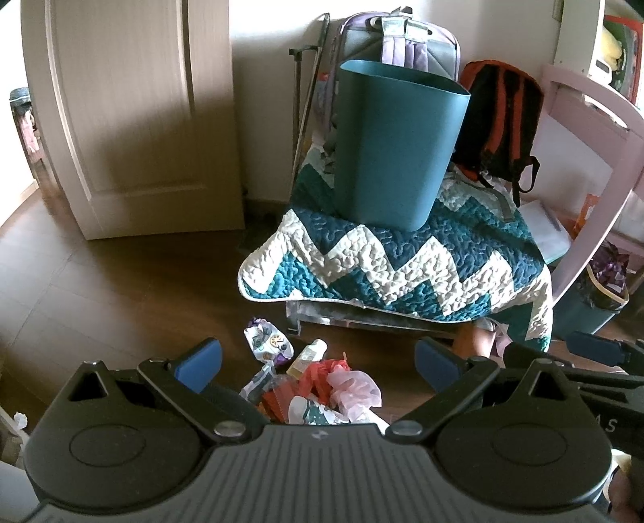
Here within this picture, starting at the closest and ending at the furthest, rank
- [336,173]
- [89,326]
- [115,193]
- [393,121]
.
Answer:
[393,121], [336,173], [89,326], [115,193]

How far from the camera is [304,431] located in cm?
5.9

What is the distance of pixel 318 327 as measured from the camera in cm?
85.6

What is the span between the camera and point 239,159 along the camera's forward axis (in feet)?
3.011

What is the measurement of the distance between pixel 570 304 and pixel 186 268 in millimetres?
1308

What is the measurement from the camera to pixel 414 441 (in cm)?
5.5

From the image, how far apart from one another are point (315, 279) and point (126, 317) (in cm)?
66.8

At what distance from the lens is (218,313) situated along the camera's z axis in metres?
0.875

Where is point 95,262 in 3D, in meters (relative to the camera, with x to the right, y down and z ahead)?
(-0.912, -0.024, 1.000)

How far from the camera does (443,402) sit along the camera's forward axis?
0.223 feet

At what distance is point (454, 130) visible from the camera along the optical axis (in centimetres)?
40.6

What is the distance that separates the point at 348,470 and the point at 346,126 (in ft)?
1.588

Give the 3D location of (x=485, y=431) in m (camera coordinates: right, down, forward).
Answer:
(0.038, 0.037, 0.052)

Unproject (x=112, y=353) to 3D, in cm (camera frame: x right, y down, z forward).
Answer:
(-63.0, 26.4, 74.8)

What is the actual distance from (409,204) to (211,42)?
0.683 meters

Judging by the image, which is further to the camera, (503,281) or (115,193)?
(115,193)

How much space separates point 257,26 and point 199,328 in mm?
923

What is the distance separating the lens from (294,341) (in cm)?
82.4

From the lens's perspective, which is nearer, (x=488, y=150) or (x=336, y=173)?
(x=336, y=173)

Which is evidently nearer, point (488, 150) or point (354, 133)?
point (354, 133)

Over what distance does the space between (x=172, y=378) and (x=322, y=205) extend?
56.0 centimetres

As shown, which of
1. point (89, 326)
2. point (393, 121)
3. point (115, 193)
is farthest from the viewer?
point (115, 193)

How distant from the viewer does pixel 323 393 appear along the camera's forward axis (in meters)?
0.679
